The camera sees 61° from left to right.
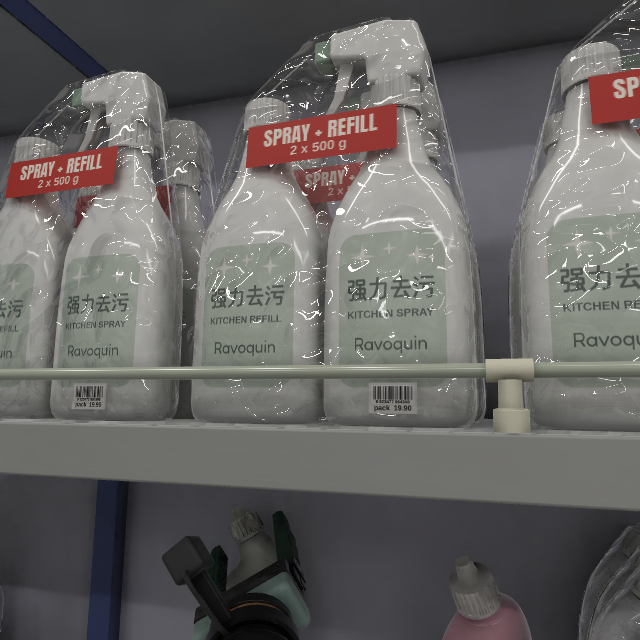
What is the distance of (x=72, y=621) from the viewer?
66.4 cm

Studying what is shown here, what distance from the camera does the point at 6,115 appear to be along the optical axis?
760 millimetres

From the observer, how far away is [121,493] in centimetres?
65.7

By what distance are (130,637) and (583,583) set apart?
500 mm

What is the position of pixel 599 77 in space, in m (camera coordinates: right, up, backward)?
(0.156, 0.135, -0.305)

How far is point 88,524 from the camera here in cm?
67.7

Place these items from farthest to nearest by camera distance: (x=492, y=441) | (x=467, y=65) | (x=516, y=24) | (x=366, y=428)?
(x=467, y=65) → (x=516, y=24) → (x=366, y=428) → (x=492, y=441)

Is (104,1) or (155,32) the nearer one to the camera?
(104,1)

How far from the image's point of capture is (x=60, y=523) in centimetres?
68.9

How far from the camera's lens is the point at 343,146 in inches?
13.40

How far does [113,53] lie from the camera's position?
2.045 ft

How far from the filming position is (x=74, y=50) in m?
0.620

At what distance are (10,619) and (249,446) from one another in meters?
0.619

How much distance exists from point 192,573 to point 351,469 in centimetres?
17.0

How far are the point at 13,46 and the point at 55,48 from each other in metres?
0.045

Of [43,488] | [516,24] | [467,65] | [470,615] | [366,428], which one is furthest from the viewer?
[43,488]

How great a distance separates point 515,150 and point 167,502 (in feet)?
1.849

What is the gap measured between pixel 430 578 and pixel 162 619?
31.4 cm

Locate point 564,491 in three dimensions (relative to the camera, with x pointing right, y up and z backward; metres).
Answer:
(0.107, -0.075, -0.240)

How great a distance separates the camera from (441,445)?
0.259 meters

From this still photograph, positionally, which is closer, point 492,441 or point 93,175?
point 492,441

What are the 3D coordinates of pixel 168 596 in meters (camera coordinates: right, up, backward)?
(-0.175, -0.319, -0.632)

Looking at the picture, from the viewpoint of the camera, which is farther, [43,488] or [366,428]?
[43,488]
